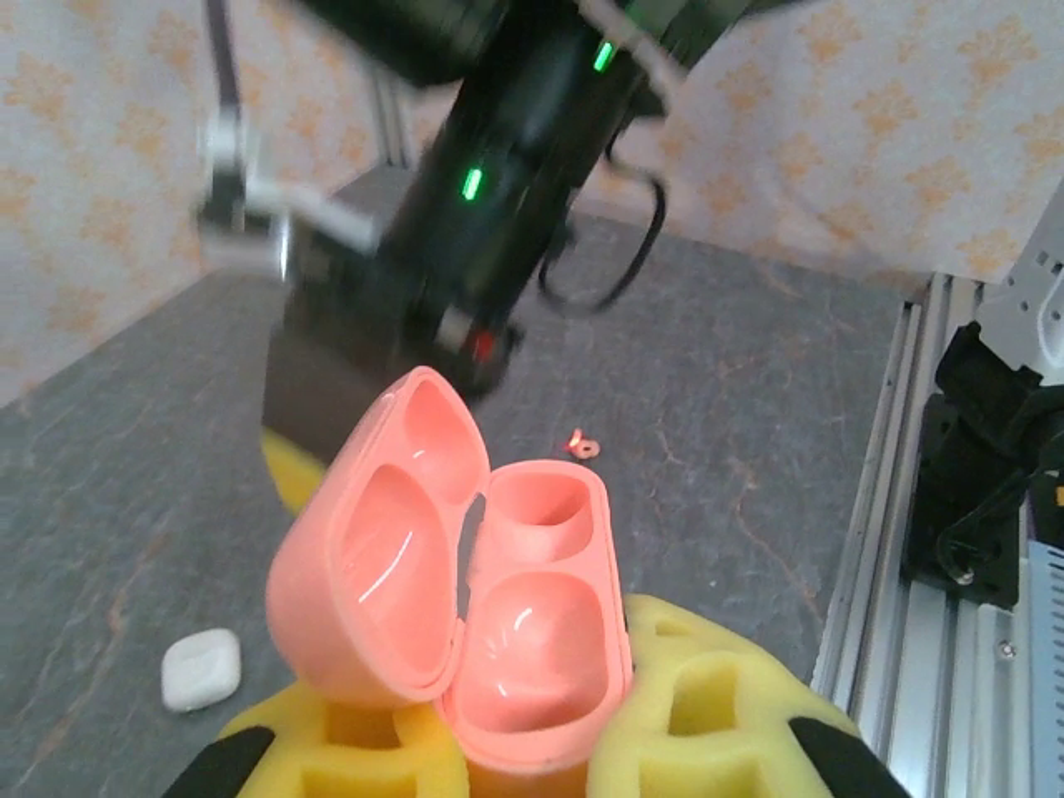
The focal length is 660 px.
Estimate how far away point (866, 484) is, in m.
0.512
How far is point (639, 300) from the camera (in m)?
0.692
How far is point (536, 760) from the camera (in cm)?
6.3
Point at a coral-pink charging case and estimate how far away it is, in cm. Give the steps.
Position in the image: (529, 677)
Opposite edges: (316, 493), (626, 690)
Span in the image = √((626 − 316)² + (690 − 493)²) = 367 px
Real span ≈ 3.8 cm
Distance = focal length × real span ÷ span in the image = 660 × 3.8 ÷ 367 = 6.8 cm
